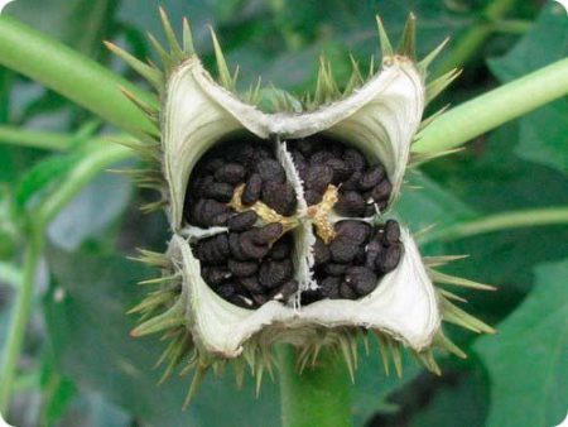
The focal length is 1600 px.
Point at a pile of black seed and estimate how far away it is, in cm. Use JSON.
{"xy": [268, 246], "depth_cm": 19.9}
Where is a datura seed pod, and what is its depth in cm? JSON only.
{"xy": [287, 216], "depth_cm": 19.9}
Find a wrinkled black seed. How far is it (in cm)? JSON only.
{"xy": [207, 211], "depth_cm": 19.9}
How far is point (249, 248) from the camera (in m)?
0.197
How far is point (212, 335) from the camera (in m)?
0.186
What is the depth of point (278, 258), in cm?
20.2
